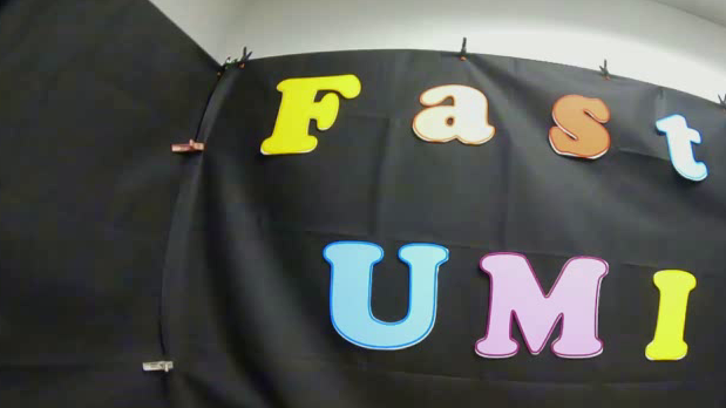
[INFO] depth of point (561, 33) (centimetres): 116.4
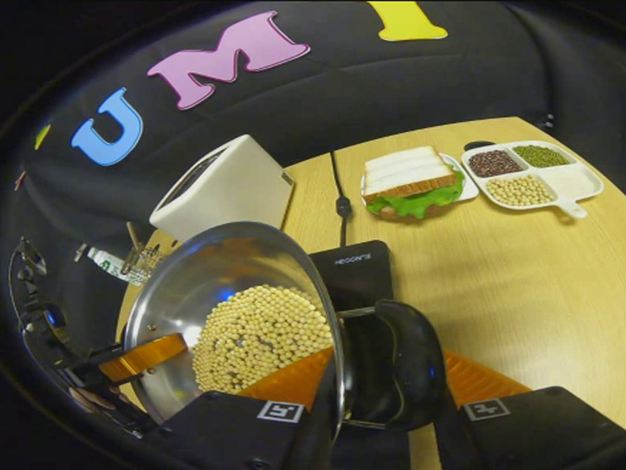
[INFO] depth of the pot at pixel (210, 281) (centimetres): 24.9
